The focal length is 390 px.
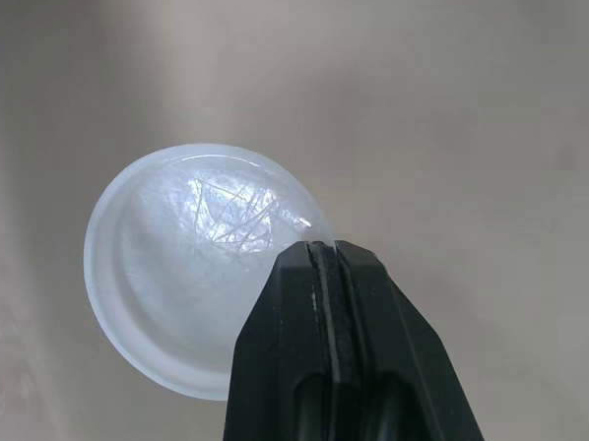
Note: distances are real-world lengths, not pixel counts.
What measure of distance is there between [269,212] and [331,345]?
0.167ft

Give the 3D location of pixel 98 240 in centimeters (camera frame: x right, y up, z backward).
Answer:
(-5.4, -0.6, -10.5)

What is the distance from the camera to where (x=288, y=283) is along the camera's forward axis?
7.0 cm

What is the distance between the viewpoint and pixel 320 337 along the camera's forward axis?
61mm

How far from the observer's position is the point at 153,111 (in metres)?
0.154

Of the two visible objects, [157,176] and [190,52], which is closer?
[157,176]

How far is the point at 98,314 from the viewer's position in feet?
0.338

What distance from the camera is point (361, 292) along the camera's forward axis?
0.067m

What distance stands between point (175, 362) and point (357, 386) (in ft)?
0.206

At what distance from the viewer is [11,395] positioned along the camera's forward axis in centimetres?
15.3

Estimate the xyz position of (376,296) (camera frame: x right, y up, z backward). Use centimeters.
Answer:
(1.4, -1.3, -6.7)

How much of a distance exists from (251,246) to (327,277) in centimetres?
3.7

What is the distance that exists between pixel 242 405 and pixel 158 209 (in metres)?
0.065

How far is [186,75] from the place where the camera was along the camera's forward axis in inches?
6.12

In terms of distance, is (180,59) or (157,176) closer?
(157,176)

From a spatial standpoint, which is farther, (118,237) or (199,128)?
(199,128)

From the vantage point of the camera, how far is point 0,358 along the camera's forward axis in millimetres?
155
